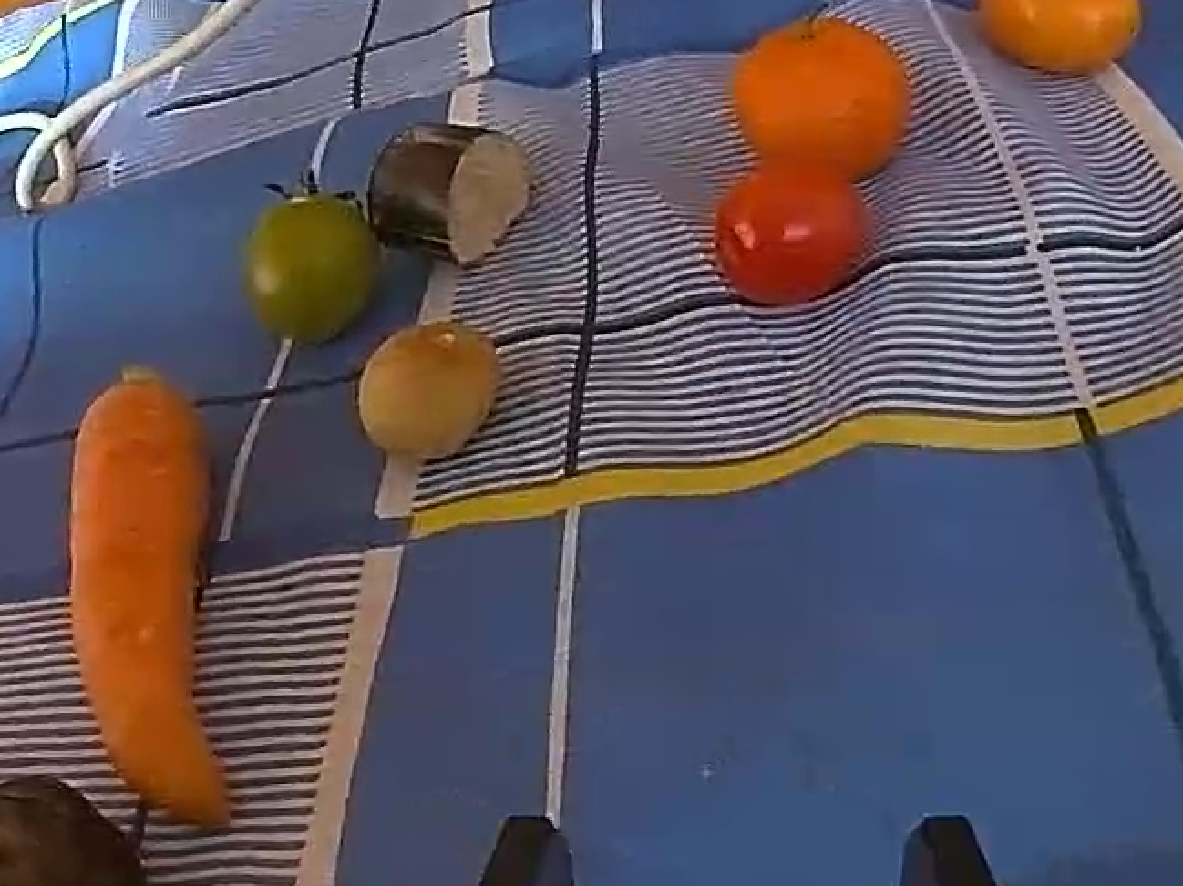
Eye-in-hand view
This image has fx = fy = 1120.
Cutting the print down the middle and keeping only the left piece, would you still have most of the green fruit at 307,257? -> yes
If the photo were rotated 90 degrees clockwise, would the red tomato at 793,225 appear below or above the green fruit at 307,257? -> below
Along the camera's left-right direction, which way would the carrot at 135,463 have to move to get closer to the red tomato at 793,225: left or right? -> right
